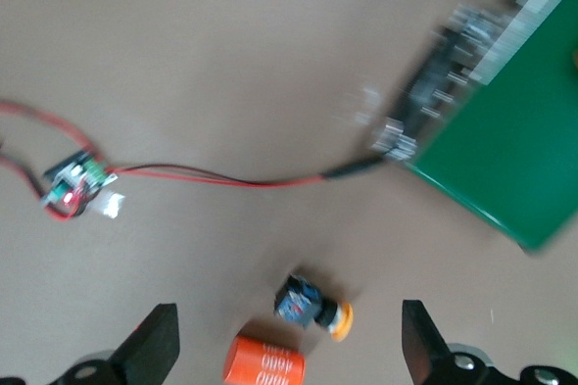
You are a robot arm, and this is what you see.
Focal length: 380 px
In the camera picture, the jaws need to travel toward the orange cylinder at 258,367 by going down.
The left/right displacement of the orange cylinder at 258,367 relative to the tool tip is fifty-two millimetres to the left.
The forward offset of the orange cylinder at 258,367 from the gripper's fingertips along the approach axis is two hundred nineteen millimetres.
